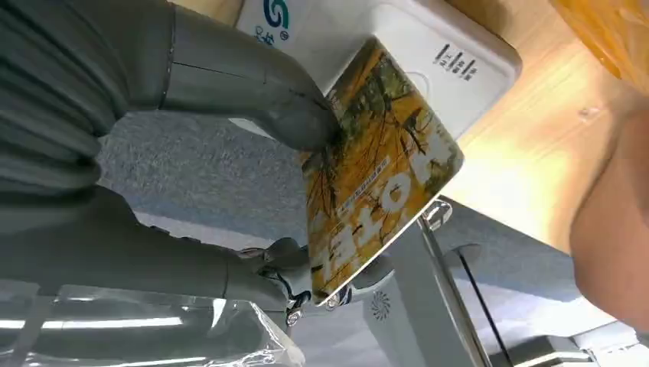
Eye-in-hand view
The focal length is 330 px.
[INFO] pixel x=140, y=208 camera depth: 1.265 meters.
